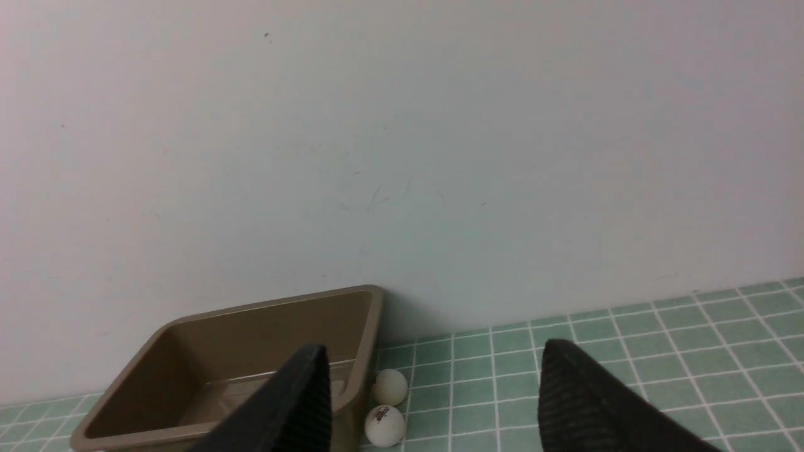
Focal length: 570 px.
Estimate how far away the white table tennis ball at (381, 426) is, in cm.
55.6
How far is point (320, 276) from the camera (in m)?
0.71
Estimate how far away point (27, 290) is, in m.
0.75
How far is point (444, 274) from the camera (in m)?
0.69
